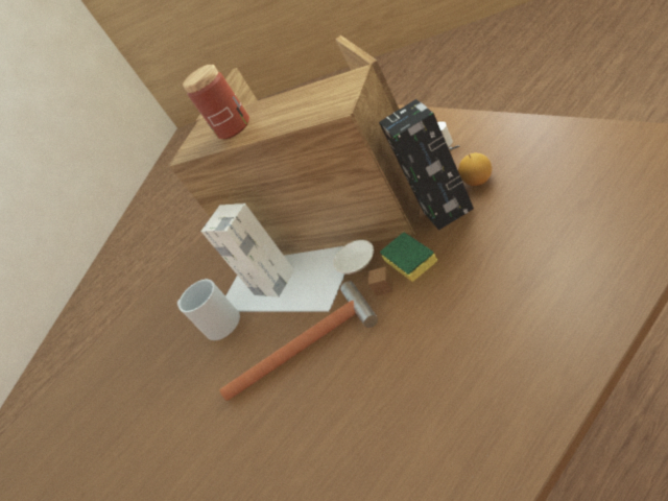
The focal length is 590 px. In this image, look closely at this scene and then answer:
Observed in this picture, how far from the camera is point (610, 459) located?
1.469m

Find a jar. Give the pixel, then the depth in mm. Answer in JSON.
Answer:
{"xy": [216, 101], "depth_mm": 1066}

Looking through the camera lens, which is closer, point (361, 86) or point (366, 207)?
point (361, 86)

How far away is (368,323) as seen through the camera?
1.013m

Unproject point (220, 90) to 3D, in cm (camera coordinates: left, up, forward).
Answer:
(20.5, 29.0, 106.3)

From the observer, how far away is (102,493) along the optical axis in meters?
1.039

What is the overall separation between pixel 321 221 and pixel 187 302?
1.039 feet

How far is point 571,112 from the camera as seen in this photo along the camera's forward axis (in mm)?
2470

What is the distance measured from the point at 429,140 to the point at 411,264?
0.714ft

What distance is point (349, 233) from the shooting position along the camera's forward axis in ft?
3.857

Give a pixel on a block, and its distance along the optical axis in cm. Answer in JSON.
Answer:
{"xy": [380, 281], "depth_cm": 104.2}

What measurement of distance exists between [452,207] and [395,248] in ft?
0.431

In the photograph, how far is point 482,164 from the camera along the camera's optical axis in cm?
111.4

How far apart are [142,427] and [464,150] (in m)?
0.853

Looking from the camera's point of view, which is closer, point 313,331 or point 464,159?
point 313,331

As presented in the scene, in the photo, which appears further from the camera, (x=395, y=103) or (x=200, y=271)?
(x=200, y=271)

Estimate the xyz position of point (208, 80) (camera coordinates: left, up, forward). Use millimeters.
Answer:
(224, 302, 1047)

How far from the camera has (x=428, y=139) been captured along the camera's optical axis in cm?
100.2

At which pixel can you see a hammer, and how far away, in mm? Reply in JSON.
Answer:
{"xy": [306, 339], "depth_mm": 1043}

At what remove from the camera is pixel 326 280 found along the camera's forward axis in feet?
3.804

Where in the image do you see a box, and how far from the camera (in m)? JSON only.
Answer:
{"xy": [248, 249], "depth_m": 1.118}
